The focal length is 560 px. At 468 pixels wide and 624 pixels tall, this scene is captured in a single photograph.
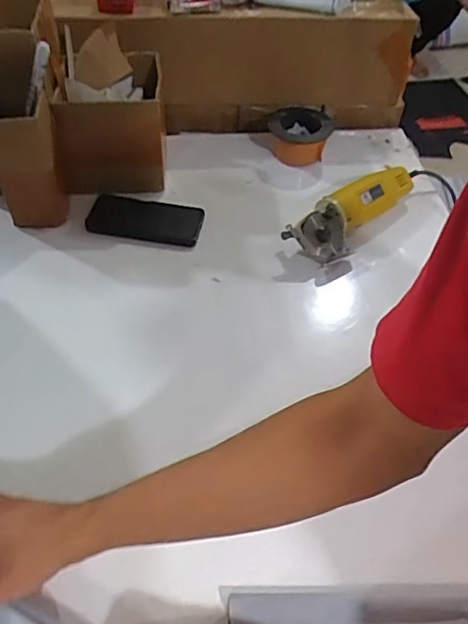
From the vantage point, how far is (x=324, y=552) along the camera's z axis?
1.792ft

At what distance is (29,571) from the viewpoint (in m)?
0.414

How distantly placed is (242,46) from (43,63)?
1.133 feet

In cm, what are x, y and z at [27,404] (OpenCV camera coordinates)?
(-24.0, 10.7, 64.5)

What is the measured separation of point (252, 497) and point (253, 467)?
2.2cm

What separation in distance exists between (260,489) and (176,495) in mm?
64

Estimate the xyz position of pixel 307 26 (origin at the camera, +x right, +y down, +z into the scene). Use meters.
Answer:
(0.120, -0.469, 0.913)

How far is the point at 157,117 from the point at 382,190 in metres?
0.352

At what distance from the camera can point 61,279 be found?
2.476 feet

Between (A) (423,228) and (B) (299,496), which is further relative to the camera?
(A) (423,228)

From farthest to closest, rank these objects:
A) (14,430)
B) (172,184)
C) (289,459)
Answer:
(172,184) → (14,430) → (289,459)

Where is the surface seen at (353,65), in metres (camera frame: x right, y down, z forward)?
(0.208, -0.427, 0.962)

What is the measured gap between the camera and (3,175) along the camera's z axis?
801 millimetres

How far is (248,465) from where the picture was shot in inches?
16.91

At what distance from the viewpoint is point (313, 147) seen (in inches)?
37.53

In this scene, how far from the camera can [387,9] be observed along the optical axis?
3.175ft

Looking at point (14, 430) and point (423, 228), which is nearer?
point (14, 430)

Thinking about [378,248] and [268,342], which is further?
[378,248]

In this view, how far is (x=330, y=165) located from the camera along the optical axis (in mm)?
940

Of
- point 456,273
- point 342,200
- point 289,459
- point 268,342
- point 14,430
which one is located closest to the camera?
point 456,273

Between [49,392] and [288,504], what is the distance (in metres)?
0.349

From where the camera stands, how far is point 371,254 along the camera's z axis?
2.630 ft

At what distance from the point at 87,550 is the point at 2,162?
568 mm
